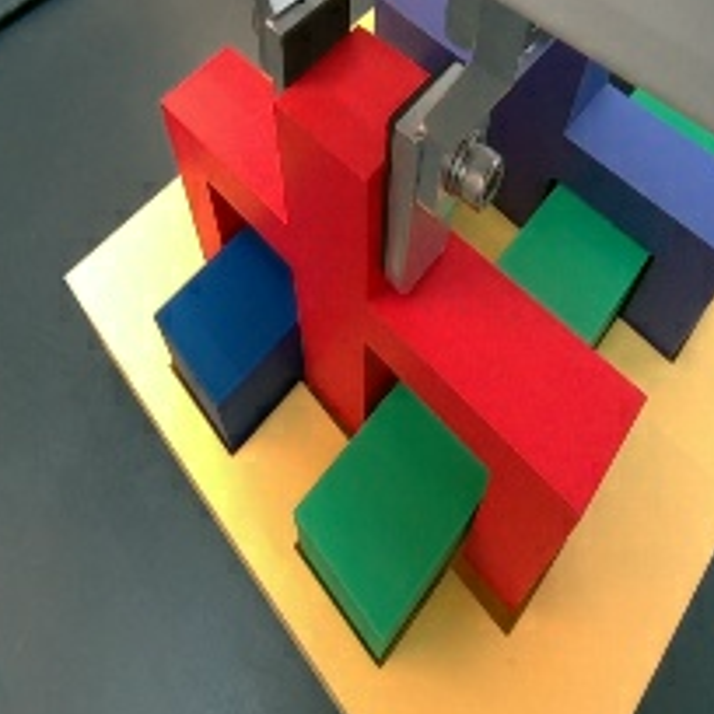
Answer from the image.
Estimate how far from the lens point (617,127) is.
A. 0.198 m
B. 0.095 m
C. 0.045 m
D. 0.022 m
A.

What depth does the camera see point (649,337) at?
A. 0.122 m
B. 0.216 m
B.

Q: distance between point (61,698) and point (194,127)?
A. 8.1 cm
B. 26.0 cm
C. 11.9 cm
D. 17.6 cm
D.

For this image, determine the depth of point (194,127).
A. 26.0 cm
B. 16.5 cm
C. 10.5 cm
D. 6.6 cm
B.

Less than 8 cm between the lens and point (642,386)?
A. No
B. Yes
A.

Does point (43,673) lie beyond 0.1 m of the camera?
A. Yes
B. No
A.

